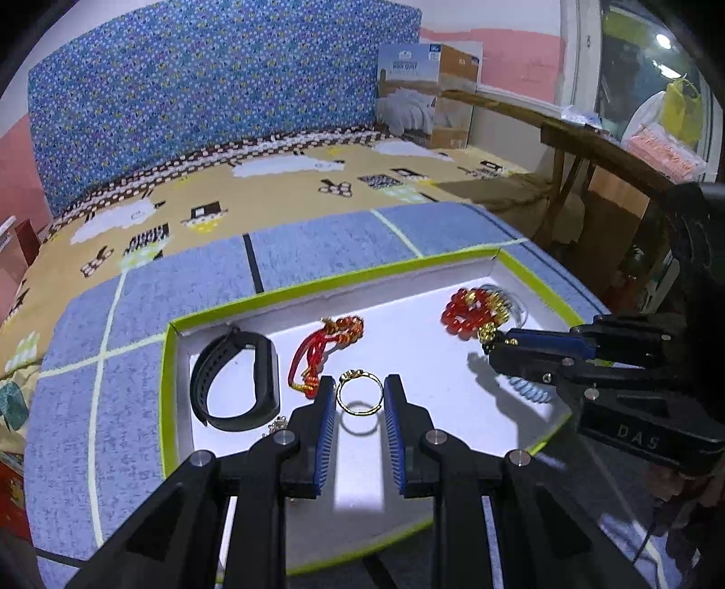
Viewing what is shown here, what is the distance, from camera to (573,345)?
0.388ft

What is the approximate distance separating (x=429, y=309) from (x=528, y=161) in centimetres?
122.2

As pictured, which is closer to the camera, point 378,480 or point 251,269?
point 378,480

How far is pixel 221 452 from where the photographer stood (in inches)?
4.90

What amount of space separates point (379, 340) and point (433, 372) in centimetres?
4.3

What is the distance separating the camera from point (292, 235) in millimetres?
283

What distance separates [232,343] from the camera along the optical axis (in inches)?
6.50

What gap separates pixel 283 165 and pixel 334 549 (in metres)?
0.90

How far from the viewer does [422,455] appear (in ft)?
0.24

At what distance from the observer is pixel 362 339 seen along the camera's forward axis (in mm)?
189

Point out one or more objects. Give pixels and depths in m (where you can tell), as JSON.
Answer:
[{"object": "black wristband", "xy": [236, 381], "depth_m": 0.159}, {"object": "tray", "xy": [317, 283], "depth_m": 0.184}, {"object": "red knotted cord", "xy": [312, 355]}, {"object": "thin gold ring", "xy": [360, 393]}]

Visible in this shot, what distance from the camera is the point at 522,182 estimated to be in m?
0.75

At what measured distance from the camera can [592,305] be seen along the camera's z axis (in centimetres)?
23.2

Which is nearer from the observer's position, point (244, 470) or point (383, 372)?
point (244, 470)

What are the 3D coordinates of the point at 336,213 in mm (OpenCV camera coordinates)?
(-40, -180, 488)

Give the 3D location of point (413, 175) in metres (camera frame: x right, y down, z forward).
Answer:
(0.153, -0.382, 0.706)

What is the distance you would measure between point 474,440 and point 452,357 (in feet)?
0.20

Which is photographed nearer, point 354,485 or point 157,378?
point 354,485
